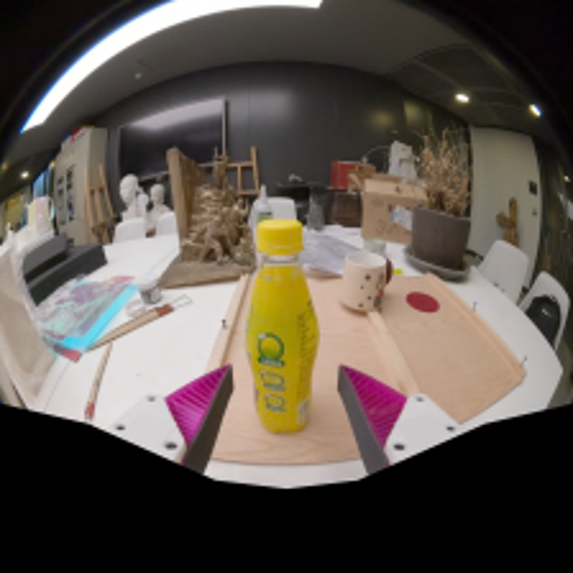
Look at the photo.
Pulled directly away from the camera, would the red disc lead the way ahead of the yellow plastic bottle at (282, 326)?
yes
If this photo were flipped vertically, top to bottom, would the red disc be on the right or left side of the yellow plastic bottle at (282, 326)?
right
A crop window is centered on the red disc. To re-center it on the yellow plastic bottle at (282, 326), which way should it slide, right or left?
left
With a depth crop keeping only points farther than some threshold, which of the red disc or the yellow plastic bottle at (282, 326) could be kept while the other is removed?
the red disc
